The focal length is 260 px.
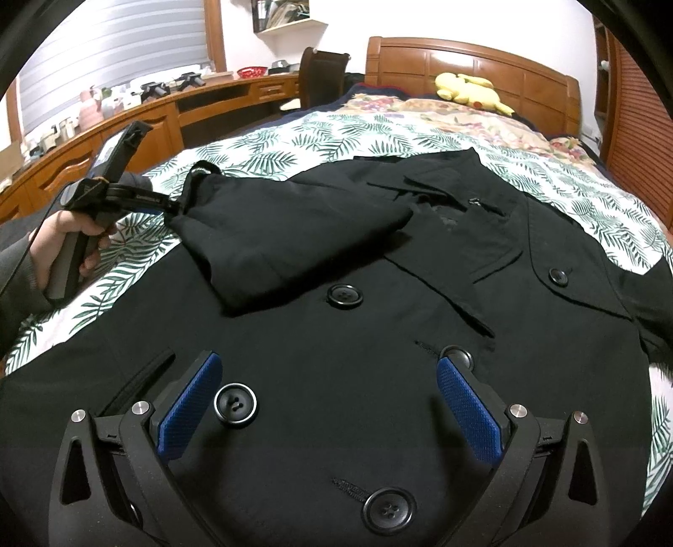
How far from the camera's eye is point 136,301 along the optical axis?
171mm

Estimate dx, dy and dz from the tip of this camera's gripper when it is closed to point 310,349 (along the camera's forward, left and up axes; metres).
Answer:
(0.017, 0.012, -0.004)

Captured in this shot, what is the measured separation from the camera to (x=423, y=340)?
150 mm

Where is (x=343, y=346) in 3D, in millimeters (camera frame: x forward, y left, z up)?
(148, -8, -39)

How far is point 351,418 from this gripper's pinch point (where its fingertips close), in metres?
0.037

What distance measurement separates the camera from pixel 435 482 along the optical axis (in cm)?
8.4

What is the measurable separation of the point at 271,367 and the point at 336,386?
0.038 metres

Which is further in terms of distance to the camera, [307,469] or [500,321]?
[500,321]

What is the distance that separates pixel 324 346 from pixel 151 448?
110 millimetres

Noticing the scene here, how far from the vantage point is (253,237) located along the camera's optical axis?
202 mm

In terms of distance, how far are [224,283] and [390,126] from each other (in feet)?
2.302

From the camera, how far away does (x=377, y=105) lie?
1.111m

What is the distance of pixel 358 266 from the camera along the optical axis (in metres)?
0.202

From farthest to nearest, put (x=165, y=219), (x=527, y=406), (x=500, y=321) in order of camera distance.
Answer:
(x=165, y=219) → (x=500, y=321) → (x=527, y=406)

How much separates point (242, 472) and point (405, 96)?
5.395ft

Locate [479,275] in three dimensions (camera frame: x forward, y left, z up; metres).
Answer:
(0.191, -0.126, 0.003)

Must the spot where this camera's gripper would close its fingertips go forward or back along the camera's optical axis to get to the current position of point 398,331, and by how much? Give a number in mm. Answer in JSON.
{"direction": "forward", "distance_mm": 26}

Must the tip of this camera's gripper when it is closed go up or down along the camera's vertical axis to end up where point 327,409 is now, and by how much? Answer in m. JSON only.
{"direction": "down", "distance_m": 0.029}

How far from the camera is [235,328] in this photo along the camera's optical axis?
0.156 metres

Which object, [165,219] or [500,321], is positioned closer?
[500,321]

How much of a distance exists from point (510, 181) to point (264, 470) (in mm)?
494

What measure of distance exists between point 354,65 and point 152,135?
1.418m

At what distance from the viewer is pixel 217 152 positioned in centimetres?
53.1

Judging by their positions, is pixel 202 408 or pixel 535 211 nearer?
pixel 202 408

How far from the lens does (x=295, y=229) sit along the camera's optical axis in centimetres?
20.8

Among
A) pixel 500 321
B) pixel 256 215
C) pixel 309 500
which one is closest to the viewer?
pixel 309 500

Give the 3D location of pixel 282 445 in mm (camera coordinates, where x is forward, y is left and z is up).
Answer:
(103, 22, -78)
